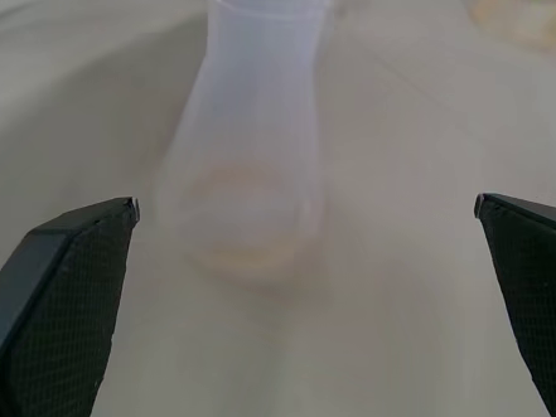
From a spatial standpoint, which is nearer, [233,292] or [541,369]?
[541,369]

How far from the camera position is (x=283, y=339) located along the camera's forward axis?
0.219 metres

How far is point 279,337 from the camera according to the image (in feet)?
0.720

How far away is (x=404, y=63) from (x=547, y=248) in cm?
36.9

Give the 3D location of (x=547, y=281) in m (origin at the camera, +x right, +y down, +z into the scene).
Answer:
(0.042, 0.011, 0.077)

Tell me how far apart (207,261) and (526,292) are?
17.7 cm

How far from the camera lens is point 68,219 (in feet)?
0.278

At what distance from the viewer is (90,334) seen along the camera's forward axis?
0.078 metres

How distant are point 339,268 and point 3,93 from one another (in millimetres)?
240

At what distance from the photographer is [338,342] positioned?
8.71 inches

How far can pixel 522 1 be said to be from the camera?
459 mm

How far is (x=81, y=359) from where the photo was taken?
0.075 m

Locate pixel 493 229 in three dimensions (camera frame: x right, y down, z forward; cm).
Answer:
(4.2, 0.4, 9.7)

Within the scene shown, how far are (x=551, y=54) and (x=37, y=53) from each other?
0.457m

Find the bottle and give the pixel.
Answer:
[250,129]

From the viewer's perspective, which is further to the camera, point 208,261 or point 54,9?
point 54,9

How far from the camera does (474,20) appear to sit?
0.499m

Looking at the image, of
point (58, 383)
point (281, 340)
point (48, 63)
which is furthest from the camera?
point (48, 63)
